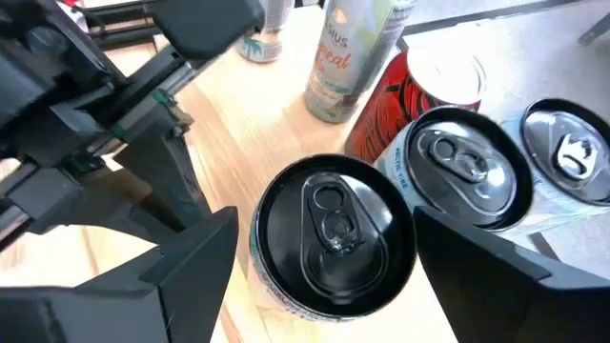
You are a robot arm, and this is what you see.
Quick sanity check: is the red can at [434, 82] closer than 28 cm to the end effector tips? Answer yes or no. Yes
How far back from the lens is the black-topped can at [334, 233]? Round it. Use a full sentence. The camera sees the black-topped can at [334, 233] at a depth of 10 cm.
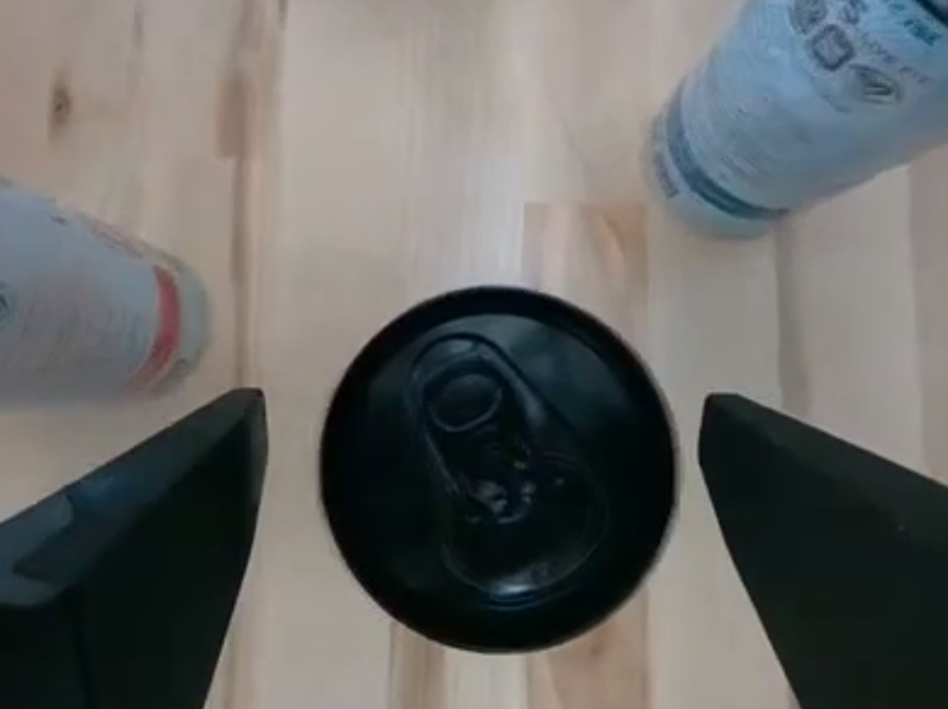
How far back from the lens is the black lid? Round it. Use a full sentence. The camera sees the black lid at a depth of 11 cm.
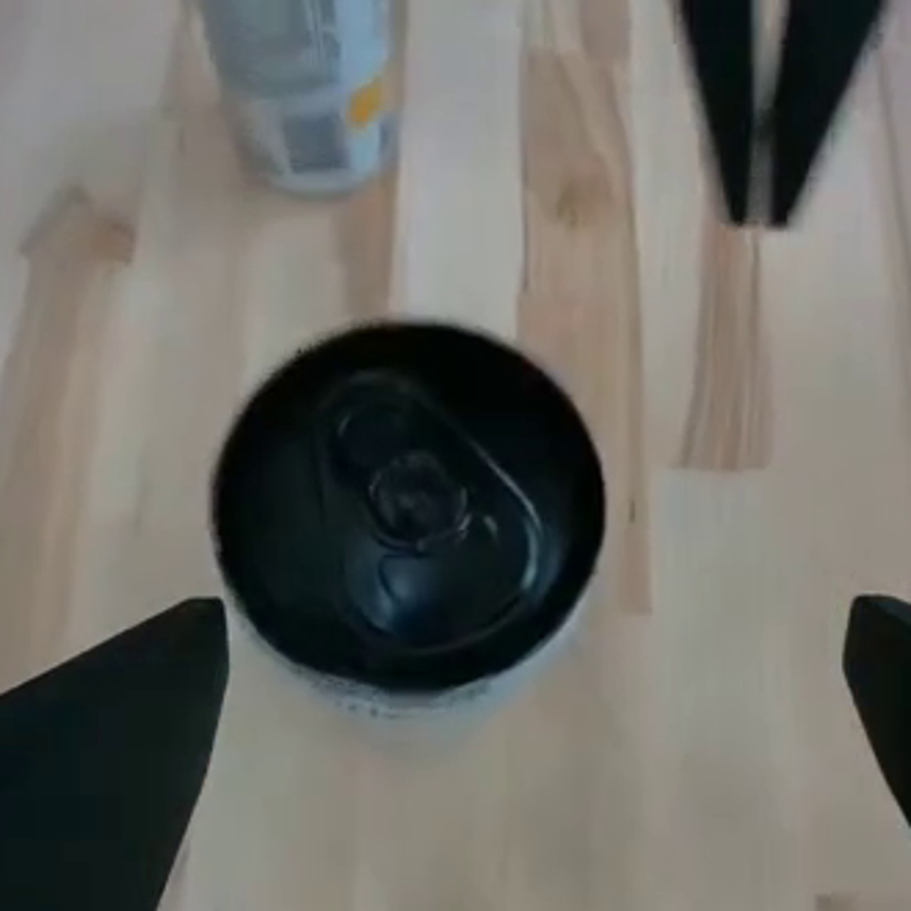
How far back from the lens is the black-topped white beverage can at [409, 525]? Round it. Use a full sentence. The camera sees the black-topped white beverage can at [409, 525] at a depth of 12 cm.
